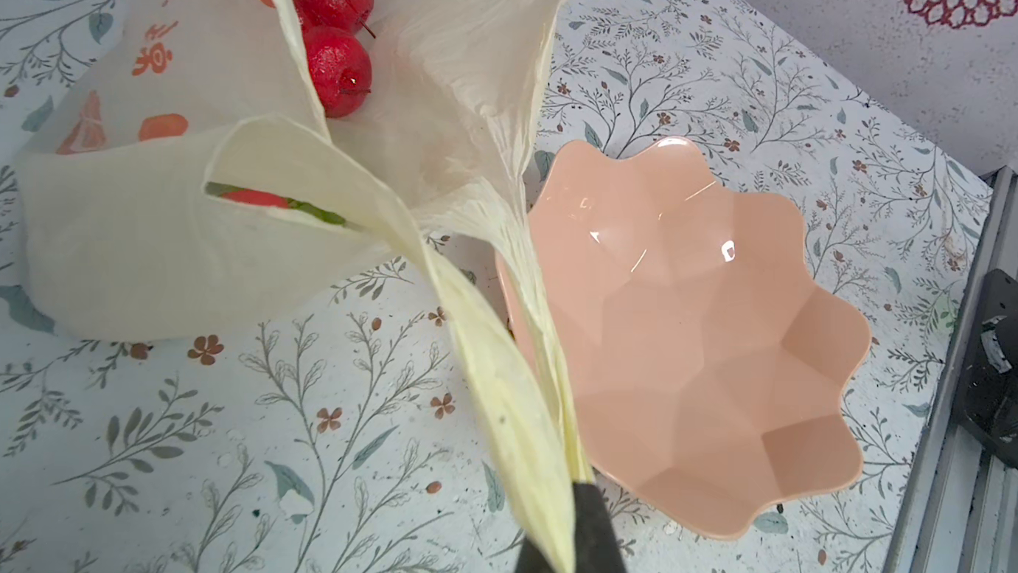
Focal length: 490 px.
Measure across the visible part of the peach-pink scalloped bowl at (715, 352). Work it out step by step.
Actual span ≈ 23.7 cm
Opposite edges: (665, 139), (758, 513)
Span in pixels = √((758 − 665)² + (513 − 139)²) = 385 px
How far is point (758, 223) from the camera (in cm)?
38.5
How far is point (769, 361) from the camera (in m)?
0.350
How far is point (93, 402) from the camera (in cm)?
25.2
